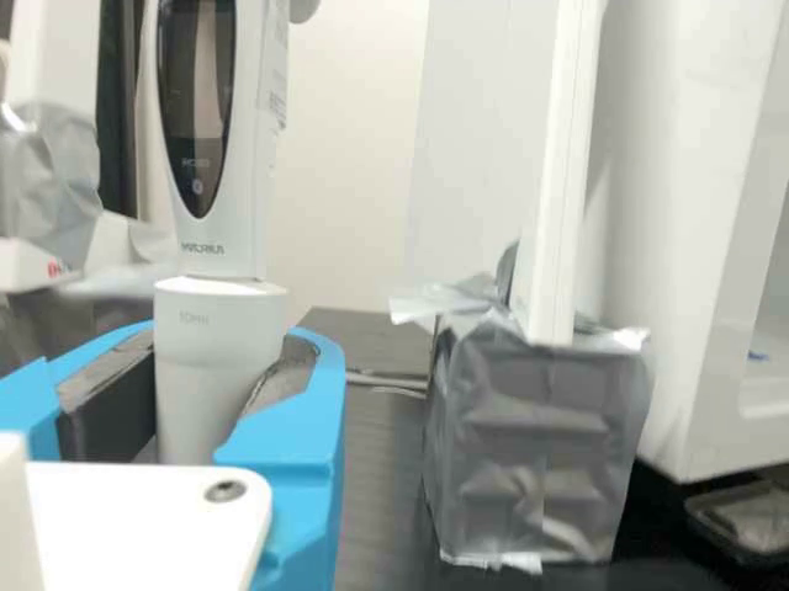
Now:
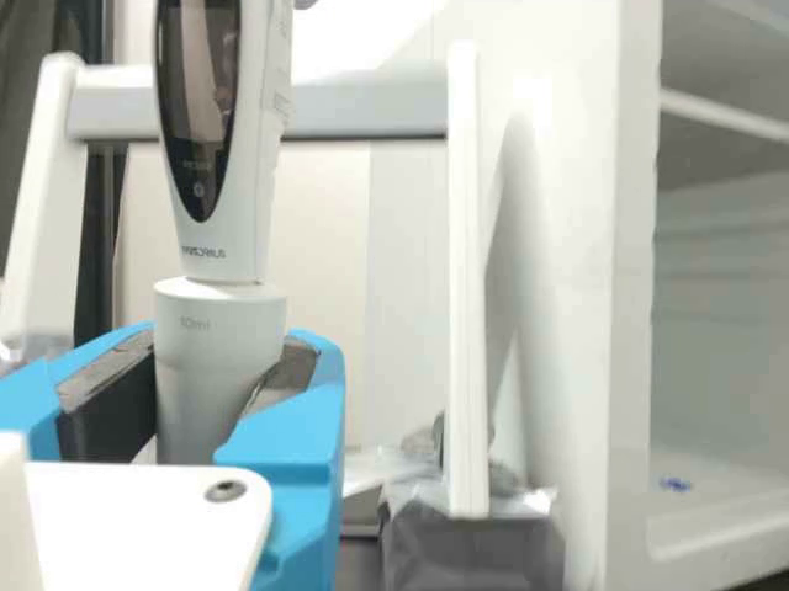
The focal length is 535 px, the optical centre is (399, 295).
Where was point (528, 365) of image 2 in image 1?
[622, 196]
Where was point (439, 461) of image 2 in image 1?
[504, 300]
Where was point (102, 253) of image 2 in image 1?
[123, 100]
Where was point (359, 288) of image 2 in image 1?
[394, 159]
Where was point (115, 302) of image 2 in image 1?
[138, 157]
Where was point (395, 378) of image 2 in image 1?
[443, 230]
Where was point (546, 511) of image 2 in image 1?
[637, 348]
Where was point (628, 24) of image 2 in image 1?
out of view
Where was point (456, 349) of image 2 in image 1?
[552, 154]
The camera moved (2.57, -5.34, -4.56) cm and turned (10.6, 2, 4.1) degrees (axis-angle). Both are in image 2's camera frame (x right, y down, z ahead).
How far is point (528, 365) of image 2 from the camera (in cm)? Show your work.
In image 1: (622, 196)
Lens distortion: small
Without the rotation = (622, 196) rotated by (-10.6, -2, -4.1) degrees = (592, 282)
Disparity in y = 282 - 365 = -83 px
Pixels from centre = 282 - 295 = -13 px
Depth = (focal length * move down - pixels from centre * move ahead) / disparity = (535 * (-5.34) - (-13) * (-4.56)) / (-83) = (-2856.9 - 59.28) / (-83) = -2916.18 / (-83) = 35.1 cm
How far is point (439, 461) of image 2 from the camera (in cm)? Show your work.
In image 1: (504, 300)
Lens distortion: small
Without the rotation = (504, 300) rotated by (-10.6, -2, -4.1) degrees = (490, 393)
Disparity in y = 393 - 461 = -68 px
Pixels from centre = 393 - 295 = 98 px
Depth = (focal length * move down - pixels from centre * move ahead) / disparity = (535 * (-5.34) - 98 * (-4.56)) / (-68) = (-2856.9 - (-446.88)) / (-68) = -2410.02 / (-68) = 35.4 cm
